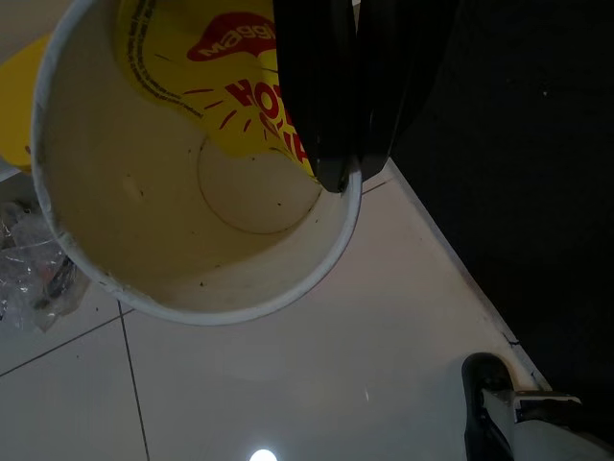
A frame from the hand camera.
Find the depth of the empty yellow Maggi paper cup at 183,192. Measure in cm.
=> About 15.5 cm from the camera.
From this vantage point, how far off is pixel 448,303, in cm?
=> It's about 59.2 cm away.
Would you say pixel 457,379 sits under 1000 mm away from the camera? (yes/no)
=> yes
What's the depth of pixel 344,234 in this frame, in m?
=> I'd estimate 0.099 m.
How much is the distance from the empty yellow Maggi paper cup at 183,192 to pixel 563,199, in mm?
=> It comes to 612 mm.
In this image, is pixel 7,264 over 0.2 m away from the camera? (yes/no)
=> yes
